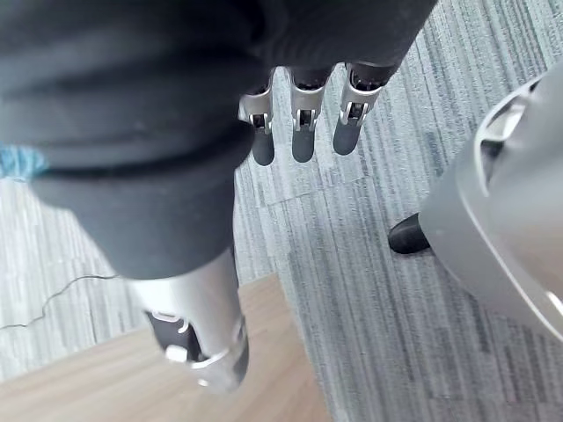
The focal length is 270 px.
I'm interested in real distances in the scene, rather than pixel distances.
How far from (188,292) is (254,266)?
644 mm

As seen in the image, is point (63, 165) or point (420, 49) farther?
point (420, 49)

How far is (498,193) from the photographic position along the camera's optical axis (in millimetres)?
195

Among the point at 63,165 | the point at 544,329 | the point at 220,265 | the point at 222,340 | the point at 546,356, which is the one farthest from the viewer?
the point at 546,356

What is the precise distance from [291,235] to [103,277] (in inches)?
34.14

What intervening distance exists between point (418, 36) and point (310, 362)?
75.4cm

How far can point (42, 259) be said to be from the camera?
1.346 metres

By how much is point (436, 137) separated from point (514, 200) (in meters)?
0.397

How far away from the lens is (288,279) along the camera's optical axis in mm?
677

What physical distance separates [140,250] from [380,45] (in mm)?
84

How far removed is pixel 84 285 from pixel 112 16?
1.409 meters

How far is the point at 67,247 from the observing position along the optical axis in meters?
1.219

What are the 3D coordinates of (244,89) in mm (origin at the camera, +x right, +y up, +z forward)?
(-5, 24, 49)

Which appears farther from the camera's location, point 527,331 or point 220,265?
point 527,331

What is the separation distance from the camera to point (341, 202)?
1.992 feet

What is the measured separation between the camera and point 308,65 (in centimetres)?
7.1

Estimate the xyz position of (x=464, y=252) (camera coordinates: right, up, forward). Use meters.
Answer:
(0.181, -0.030, 0.251)

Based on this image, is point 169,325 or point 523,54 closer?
point 169,325

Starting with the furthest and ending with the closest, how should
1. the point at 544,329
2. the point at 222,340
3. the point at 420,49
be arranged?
1. the point at 420,49
2. the point at 544,329
3. the point at 222,340

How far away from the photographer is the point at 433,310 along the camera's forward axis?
528 millimetres

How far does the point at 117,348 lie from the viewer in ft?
1.037

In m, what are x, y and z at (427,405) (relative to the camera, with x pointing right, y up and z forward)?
(0.312, -0.375, 0.538)

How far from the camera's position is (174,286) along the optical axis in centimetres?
8.5
